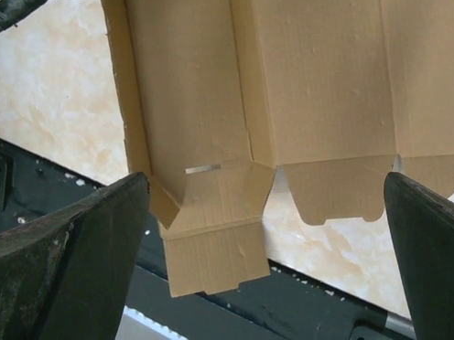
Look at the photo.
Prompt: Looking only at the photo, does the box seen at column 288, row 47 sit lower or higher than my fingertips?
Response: Higher

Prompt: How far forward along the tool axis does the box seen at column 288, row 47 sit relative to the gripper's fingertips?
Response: Roughly 153 mm

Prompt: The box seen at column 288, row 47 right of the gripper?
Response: Yes

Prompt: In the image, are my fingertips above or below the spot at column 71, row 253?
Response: Above

